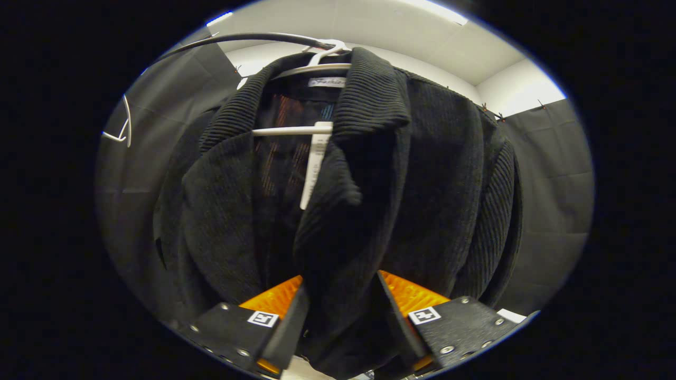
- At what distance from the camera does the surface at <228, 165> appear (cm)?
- Roughly 10.2 centimeters from the viewpoint.
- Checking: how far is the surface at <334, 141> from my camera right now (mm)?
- The surface at <334, 141> sits about 84 millimeters away.
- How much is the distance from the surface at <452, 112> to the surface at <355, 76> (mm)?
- It comes to 82 millimeters.
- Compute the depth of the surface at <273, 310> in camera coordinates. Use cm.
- It's roughly 6.5 centimeters from the lens.
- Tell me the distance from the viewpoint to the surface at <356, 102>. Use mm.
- Maybe 84 millimeters.
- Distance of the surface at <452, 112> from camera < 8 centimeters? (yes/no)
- no
